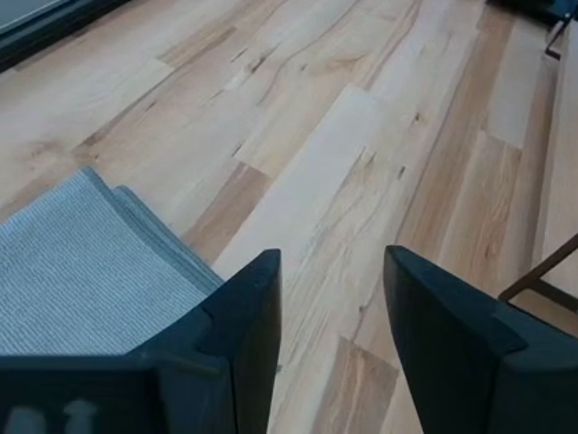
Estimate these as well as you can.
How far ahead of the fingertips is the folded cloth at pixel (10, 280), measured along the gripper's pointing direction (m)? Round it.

approximately 0.10 metres

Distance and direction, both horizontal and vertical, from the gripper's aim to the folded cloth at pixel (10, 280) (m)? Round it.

0.16 metres to the left; 0.07 metres down

